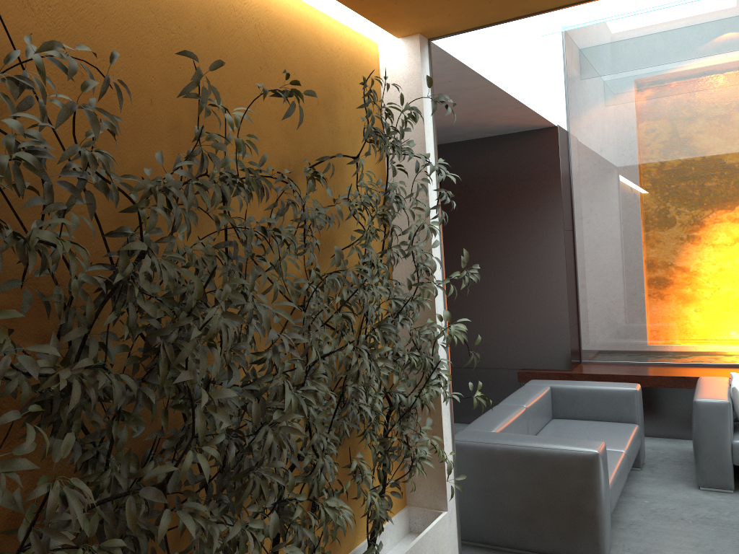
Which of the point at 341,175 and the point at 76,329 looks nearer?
the point at 76,329

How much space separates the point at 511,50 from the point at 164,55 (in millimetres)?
3463

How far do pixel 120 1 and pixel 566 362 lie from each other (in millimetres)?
5340

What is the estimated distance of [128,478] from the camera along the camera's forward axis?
1.66 metres

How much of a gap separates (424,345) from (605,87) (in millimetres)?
4246

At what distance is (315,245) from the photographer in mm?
2673

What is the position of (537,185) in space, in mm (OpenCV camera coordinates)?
(1663, -905, 6344)

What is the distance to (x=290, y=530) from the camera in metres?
2.29

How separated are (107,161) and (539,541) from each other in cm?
329

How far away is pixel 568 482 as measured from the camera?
11.9ft

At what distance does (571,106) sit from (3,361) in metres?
6.35

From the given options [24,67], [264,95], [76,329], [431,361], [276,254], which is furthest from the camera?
[431,361]

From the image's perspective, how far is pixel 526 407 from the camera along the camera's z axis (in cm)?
475

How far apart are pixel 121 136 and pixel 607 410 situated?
4426mm

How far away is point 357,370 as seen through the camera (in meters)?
2.24

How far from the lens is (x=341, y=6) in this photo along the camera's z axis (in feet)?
25.6

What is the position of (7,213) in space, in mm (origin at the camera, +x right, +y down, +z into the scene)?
(-950, -168, 1681)

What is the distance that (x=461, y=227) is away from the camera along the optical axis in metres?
6.75

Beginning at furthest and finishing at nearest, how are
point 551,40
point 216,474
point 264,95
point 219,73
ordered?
point 551,40 → point 219,73 → point 264,95 → point 216,474

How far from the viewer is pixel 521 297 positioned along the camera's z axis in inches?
255

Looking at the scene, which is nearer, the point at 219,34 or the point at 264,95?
the point at 264,95

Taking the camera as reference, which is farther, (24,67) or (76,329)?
(24,67)

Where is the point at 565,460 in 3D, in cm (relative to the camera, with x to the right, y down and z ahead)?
(111, 104, 362)
